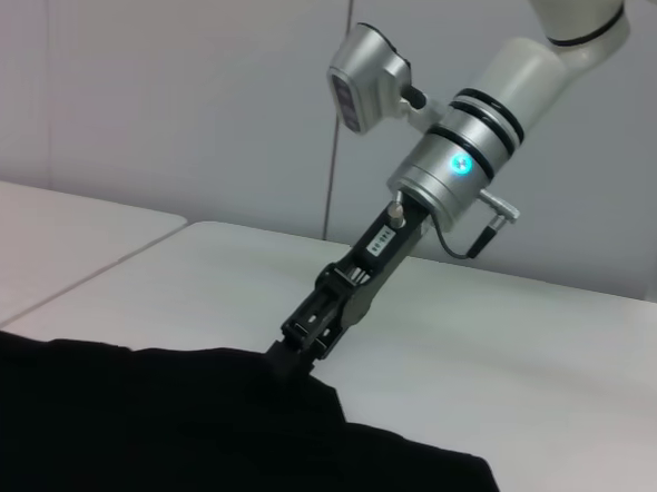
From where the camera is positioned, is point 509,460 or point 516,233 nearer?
point 509,460

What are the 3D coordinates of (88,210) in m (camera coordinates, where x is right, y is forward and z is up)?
(-0.295, 0.837, 0.043)

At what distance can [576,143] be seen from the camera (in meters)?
0.78

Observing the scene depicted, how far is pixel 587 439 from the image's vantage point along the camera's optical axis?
1.532 feet

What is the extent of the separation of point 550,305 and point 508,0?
334 millimetres

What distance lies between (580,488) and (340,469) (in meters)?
0.15

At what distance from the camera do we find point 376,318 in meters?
0.63

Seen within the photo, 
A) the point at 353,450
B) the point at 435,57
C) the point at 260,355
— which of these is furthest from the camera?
the point at 435,57

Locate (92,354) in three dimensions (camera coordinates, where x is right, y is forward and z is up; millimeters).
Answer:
(-164, 474, -76)

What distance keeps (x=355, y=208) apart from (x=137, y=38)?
1.109 ft

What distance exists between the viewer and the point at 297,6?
78.7 centimetres

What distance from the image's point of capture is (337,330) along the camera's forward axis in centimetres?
46.4

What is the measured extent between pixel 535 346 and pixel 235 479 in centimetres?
33.9

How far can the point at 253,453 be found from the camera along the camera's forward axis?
1.267ft

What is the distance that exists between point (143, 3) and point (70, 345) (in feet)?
1.62

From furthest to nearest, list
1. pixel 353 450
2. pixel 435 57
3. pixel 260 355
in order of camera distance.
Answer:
pixel 435 57 → pixel 260 355 → pixel 353 450

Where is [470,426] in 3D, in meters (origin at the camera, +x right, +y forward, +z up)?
(0.097, 0.465, -0.123)

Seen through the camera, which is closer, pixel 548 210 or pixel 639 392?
pixel 639 392

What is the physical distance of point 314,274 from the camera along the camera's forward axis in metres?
0.72

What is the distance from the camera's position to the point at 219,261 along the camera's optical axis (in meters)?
0.73

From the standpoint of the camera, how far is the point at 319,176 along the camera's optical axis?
0.84 meters

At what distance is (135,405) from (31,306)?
0.657 ft
